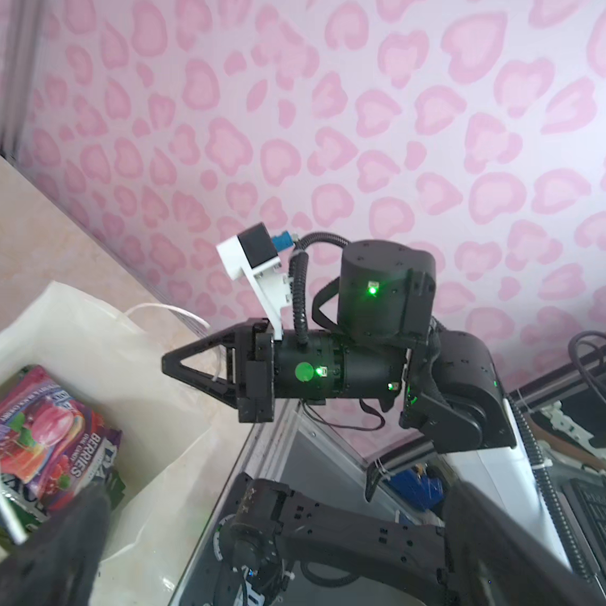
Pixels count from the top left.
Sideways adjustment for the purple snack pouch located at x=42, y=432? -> Measured sideways from the fingers, the position of the purple snack pouch located at x=42, y=432 is 234 mm left.
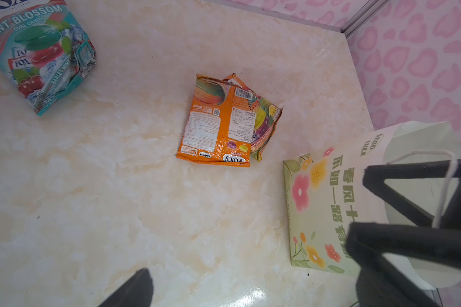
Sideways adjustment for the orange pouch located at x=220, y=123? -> Measured sideways from the fingers, the position of the orange pouch located at x=220, y=123 is 56 mm left.
